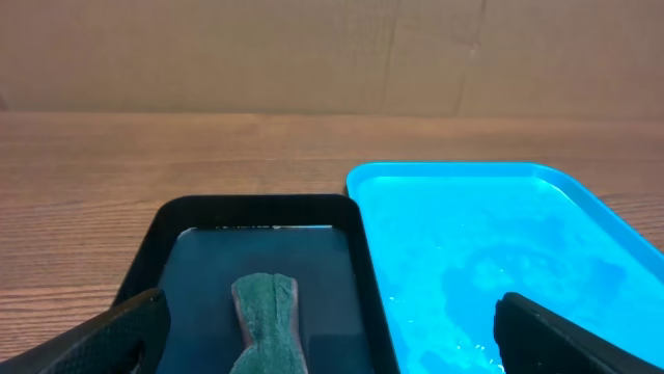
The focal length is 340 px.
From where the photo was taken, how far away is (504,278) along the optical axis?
311 millimetres

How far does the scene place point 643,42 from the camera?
23.56 inches

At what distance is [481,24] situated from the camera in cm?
55.7

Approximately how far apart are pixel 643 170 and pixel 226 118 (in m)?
0.659

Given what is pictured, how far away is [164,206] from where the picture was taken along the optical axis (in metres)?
0.308

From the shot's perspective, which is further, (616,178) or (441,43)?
(441,43)

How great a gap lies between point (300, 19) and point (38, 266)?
0.459 meters

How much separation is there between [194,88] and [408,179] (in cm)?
39.3

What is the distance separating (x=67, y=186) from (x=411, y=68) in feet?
1.745

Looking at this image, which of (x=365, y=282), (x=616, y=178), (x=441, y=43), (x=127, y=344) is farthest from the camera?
(x=441, y=43)

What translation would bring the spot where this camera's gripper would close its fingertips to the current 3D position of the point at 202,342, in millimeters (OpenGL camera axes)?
(-94, -79, -150)

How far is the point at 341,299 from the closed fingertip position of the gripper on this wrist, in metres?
0.195

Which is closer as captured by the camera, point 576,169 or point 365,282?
point 365,282

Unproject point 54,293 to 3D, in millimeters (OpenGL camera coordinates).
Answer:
(-231, -87, -276)

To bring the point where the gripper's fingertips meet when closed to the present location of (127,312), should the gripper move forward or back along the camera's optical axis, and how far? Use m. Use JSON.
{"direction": "back", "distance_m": 0.017}

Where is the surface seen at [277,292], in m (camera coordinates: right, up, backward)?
(-0.041, -0.078, -0.251)

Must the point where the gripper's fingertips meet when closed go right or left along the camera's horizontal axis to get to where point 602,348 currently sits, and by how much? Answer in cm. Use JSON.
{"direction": "right", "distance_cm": 5.1}

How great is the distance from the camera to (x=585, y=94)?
2.115 feet

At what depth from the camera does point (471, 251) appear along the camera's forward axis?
337 millimetres

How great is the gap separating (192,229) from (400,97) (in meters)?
0.435

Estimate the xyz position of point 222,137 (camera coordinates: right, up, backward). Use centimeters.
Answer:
(-16.9, 7.7, -51.6)

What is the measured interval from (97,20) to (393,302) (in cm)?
58.4

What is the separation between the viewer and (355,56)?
1.859 feet

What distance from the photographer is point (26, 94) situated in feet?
1.820

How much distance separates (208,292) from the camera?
0.918 feet

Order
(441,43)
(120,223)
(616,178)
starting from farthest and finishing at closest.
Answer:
1. (441,43)
2. (616,178)
3. (120,223)

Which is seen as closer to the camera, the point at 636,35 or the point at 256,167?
the point at 256,167
